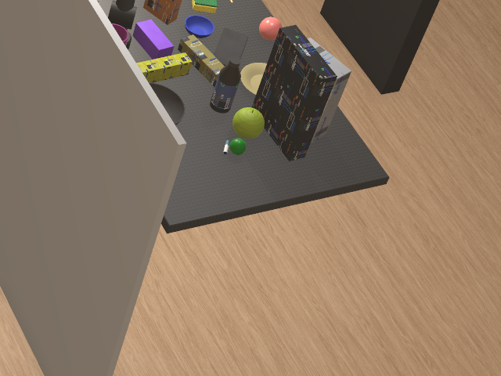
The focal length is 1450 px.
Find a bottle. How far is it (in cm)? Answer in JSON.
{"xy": [226, 86], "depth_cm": 372.6}
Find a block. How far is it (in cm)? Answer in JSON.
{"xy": [153, 39], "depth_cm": 385.1}
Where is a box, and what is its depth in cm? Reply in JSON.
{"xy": [293, 92], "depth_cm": 364.1}
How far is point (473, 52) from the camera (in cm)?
585.5
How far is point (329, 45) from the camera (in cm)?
564.5
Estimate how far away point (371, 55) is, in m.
5.521
